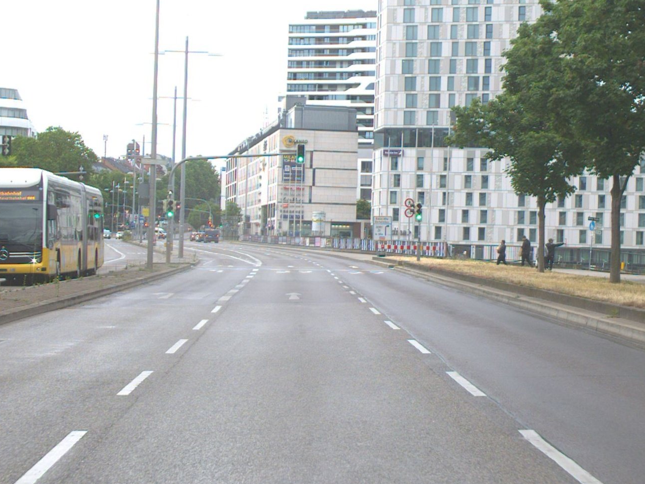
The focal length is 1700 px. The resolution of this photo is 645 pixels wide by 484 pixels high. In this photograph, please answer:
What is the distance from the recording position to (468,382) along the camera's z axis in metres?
18.7

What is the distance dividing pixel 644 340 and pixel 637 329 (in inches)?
67.5

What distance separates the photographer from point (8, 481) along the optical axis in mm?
10650

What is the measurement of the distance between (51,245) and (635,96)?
17.3 metres

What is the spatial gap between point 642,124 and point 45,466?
42.7 meters

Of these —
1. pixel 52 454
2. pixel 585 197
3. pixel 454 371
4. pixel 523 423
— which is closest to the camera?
pixel 52 454

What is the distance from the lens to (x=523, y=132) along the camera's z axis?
6505 cm

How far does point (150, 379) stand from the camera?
18871 millimetres

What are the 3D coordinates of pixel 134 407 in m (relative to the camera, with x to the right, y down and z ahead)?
(-1.73, 1.51, 15.62)

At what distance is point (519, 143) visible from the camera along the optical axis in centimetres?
6802

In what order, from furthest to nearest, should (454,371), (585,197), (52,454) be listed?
1. (585,197)
2. (454,371)
3. (52,454)

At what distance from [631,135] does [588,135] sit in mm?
3693

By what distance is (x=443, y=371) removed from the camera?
20.3 meters

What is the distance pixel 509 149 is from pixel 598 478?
2228 inches

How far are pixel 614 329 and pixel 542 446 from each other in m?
15.5

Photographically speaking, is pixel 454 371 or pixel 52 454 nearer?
pixel 52 454

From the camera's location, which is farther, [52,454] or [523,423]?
[523,423]

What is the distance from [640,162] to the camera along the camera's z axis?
1955 inches

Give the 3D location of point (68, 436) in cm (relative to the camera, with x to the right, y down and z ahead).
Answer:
(-195, 149, 1311)

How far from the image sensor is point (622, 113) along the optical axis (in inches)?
1961

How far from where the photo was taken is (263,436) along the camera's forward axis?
13353 millimetres

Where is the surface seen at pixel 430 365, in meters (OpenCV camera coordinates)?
(1.34, 1.52, 21.17)

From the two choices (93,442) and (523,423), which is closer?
(93,442)
